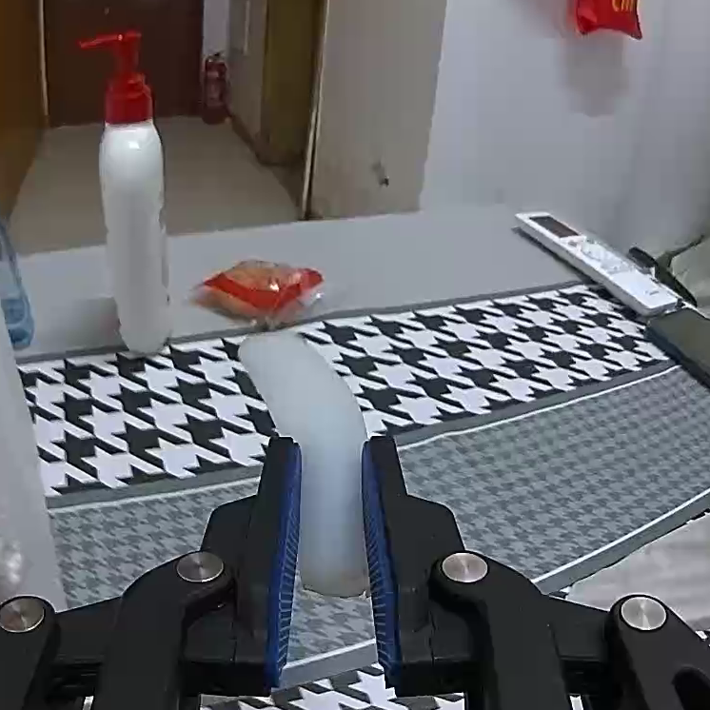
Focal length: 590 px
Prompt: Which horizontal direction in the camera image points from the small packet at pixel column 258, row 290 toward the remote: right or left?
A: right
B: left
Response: A: right

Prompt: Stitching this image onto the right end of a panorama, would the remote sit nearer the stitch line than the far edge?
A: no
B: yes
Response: A: no

